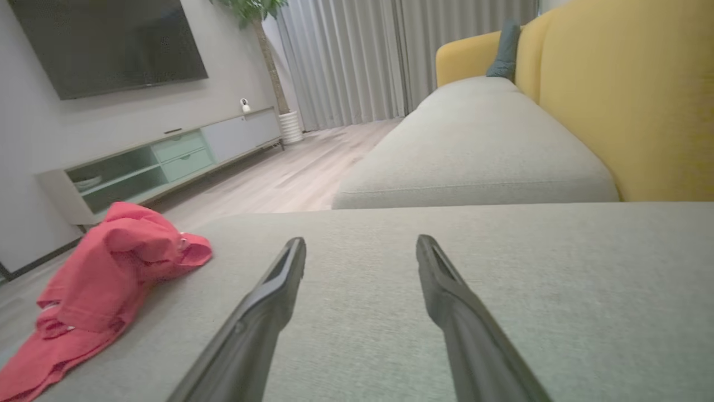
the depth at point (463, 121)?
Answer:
Roughly 827 mm.
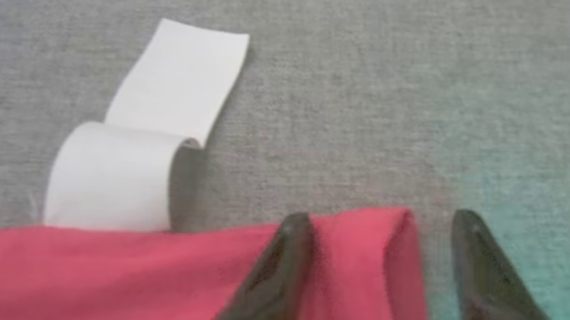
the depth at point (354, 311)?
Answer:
Roughly 95 mm.
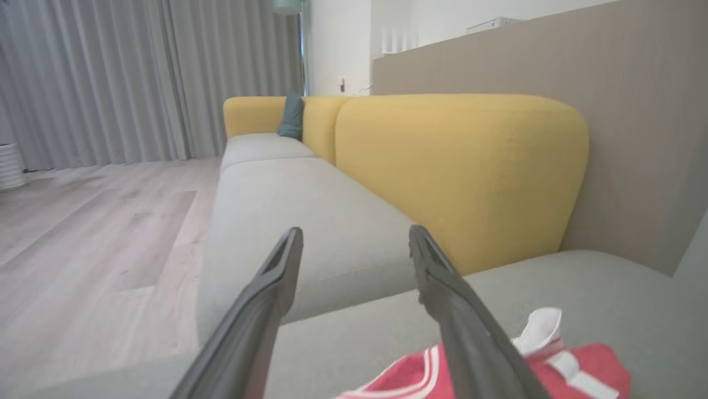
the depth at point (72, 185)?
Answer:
Roughly 2178 mm.
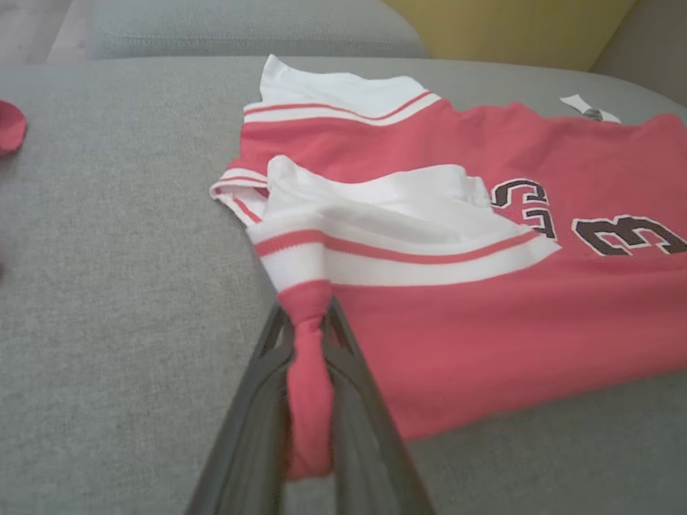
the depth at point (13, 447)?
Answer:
Roughly 104 mm.
